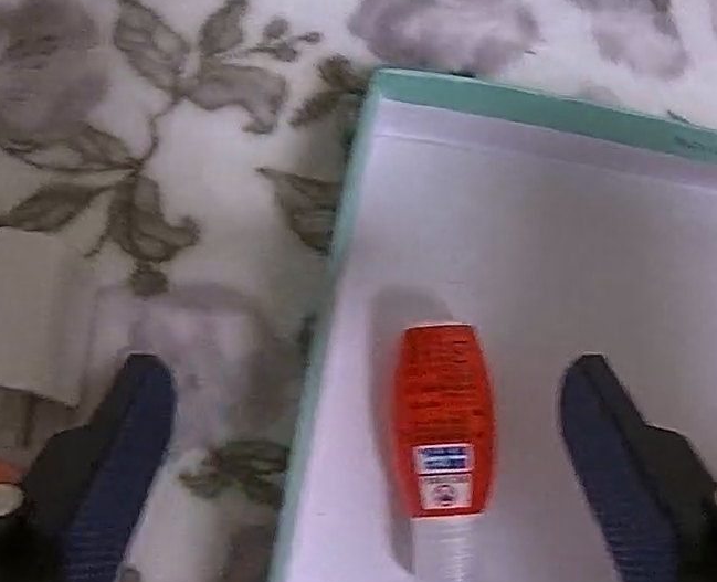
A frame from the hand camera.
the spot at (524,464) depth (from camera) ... 192 millimeters
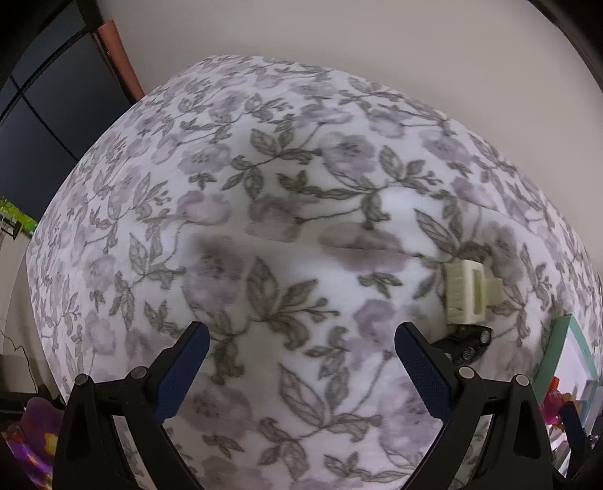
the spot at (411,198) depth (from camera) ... 205 millimeters
